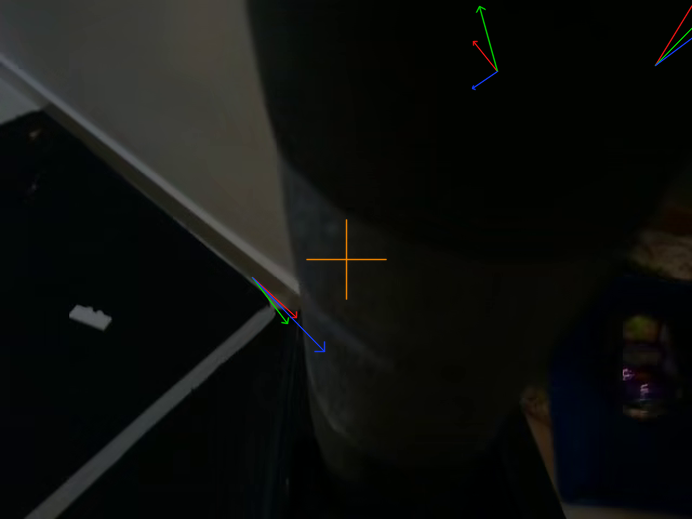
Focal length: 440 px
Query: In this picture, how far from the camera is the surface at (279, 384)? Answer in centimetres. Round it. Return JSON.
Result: {"value_cm": 7}
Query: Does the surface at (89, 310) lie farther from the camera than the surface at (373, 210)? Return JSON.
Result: {"value": true}
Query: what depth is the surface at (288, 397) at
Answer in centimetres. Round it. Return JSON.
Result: {"value_cm": 7}
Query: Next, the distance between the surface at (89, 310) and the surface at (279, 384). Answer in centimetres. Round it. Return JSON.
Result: {"value_cm": 89}
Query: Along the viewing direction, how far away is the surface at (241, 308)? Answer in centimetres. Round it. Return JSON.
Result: {"value_cm": 84}
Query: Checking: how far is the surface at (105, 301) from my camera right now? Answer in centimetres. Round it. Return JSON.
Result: {"value_cm": 83}
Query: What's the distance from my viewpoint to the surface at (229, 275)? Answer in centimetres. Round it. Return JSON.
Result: {"value_cm": 89}
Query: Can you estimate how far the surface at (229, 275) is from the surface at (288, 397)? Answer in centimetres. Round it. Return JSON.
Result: {"value_cm": 85}
